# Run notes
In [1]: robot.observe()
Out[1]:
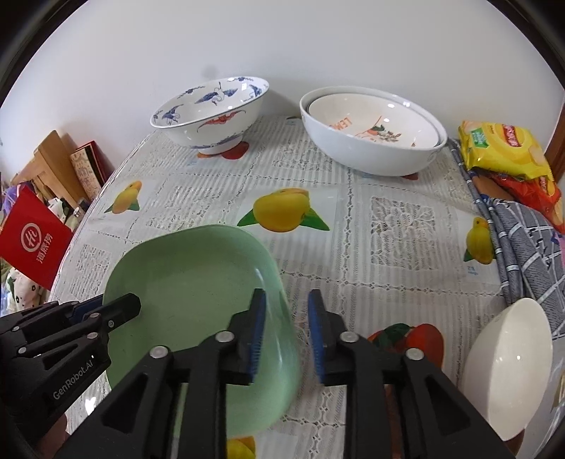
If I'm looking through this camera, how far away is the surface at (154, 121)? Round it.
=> 23 cm
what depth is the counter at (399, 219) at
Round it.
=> 21 cm
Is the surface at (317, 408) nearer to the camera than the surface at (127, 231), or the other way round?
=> the surface at (317, 408)
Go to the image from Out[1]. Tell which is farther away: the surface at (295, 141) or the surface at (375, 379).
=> the surface at (295, 141)
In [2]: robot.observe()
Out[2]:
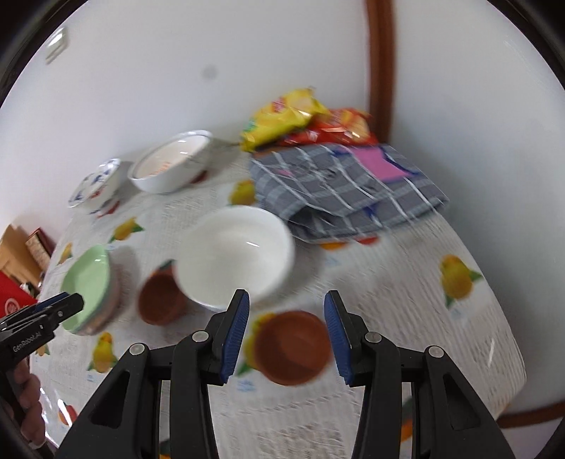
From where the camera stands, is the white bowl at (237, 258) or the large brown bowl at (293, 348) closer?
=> the large brown bowl
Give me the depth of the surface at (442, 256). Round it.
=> 24 cm
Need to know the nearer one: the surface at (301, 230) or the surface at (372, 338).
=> the surface at (372, 338)
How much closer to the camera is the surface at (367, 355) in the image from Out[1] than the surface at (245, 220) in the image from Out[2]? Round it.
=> 18 cm
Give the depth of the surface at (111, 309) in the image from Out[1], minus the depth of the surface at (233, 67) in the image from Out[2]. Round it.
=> -27 cm
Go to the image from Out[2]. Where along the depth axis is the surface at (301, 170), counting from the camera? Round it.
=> 32 cm
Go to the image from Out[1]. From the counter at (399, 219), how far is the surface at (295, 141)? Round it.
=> 19 cm
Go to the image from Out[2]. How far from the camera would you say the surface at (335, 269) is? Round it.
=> 25 cm
